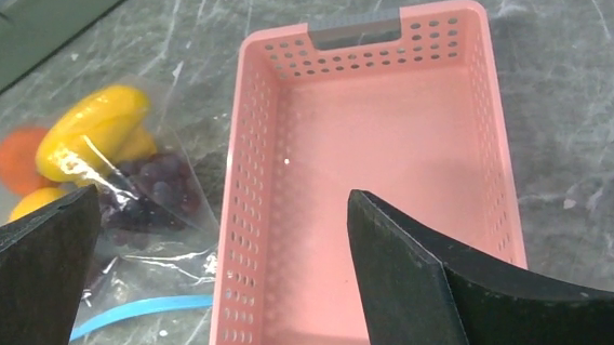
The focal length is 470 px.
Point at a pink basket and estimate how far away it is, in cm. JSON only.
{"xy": [372, 117], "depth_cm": 45.5}
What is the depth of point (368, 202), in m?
0.126
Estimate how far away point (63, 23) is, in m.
0.634
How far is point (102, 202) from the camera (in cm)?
44.5
